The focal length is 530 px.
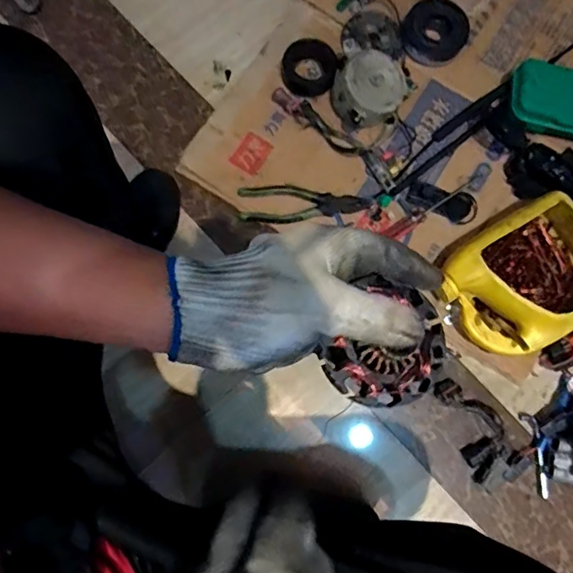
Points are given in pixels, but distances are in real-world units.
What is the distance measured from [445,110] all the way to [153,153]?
1.609 ft

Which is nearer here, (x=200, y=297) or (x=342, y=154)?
(x=200, y=297)

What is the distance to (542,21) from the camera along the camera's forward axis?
94.6 cm

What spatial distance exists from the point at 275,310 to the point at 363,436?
56.5cm

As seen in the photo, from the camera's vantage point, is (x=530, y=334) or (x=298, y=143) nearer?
(x=530, y=334)

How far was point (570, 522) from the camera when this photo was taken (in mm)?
766

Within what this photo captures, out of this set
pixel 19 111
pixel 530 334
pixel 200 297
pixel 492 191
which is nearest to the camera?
pixel 200 297

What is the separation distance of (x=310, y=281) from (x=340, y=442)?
561mm

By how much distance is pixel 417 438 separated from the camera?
0.78 m

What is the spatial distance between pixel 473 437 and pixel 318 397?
0.785 feet

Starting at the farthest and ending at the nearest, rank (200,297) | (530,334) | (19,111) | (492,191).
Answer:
1. (492,191)
2. (530,334)
3. (19,111)
4. (200,297)

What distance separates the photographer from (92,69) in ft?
2.78

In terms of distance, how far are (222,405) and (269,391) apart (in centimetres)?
7.2

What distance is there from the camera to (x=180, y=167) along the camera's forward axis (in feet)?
2.70

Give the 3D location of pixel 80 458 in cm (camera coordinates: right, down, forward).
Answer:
(-15.2, 12.7, 39.1)

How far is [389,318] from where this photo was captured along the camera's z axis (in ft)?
0.92

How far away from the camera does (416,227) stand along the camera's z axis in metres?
0.83

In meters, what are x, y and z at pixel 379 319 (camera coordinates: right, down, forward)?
(0.048, 0.017, 0.276)

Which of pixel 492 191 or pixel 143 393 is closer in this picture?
pixel 143 393

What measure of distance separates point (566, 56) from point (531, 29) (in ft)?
0.26

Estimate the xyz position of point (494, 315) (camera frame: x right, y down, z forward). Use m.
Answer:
(0.304, 0.043, 0.775)

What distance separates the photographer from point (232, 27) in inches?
35.32

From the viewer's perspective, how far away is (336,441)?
0.78 m
